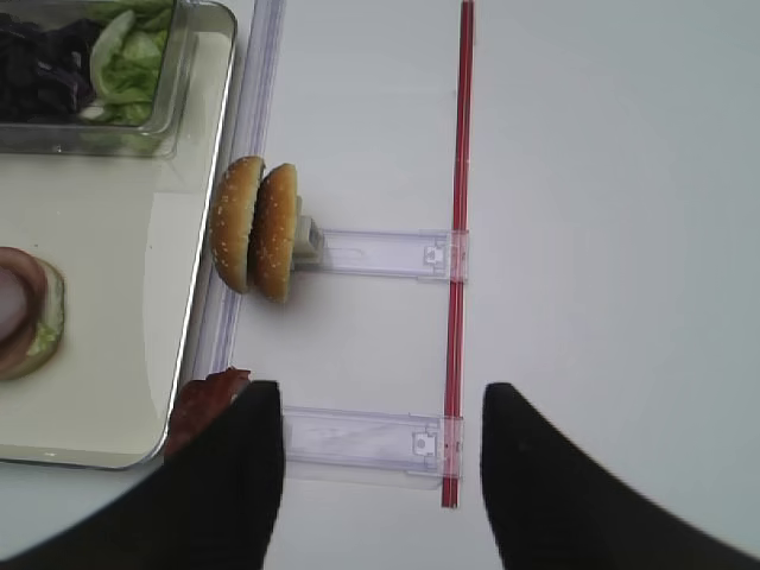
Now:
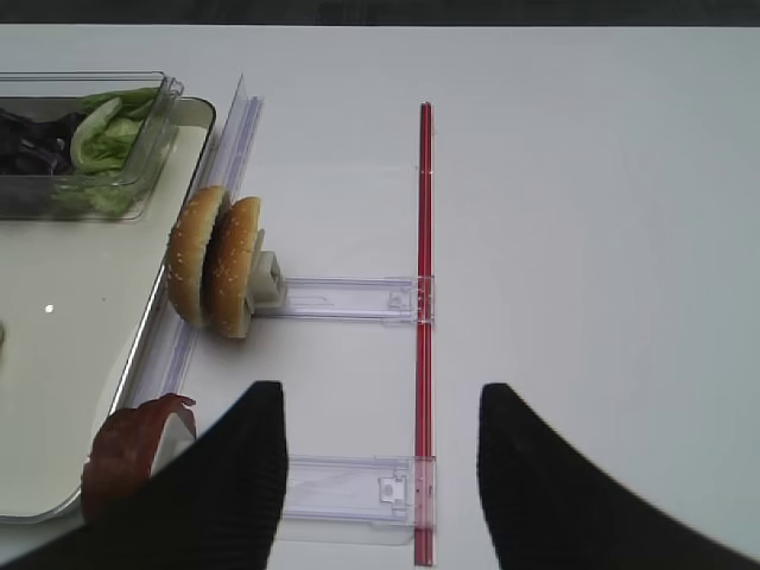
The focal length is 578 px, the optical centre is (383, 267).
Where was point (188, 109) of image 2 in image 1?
[206, 14]
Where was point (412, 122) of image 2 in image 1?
[452, 29]
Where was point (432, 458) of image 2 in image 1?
[460, 418]
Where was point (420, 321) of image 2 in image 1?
[453, 279]
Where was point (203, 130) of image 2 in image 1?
[225, 38]
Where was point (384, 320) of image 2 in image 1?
[418, 277]
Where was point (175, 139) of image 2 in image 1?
[196, 49]
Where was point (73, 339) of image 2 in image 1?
[127, 288]
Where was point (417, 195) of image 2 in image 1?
[455, 128]
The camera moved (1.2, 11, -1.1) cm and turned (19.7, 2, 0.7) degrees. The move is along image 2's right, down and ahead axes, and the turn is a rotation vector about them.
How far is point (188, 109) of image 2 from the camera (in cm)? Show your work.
Match in image 1: (206, 14)
Lens distortion: small
Without the rotation = (206, 14) rotated by (-19.7, -2, -0.7) degrees = (197, 228)
Disparity in y = 228 - 109 = 119 px
Pixels from centre = 228 - 267 = -39 px
Depth = (focal length * move down - pixels from centre * move ahead) / disparity = (578 * 11 - (-39) * (-1.1)) / 119 = (6358 - 42.9) / 119 = 6315.1 / 119 = 53.1 cm
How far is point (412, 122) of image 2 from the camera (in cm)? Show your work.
Match in image 1: (452, 29)
Lens distortion: small
Without the rotation = (452, 29) rotated by (-19.7, -2, -0.7) degrees = (426, 240)
Disparity in y = 240 - 122 = 118 px
Pixels from centre = 240 - 267 = -27 px
Depth = (focal length * move down - pixels from centre * move ahead) / disparity = (578 * 11 - (-27) * (-1.1)) / 118 = (6358 - 29.7) / 118 = 6328.3 / 118 = 53.6 cm
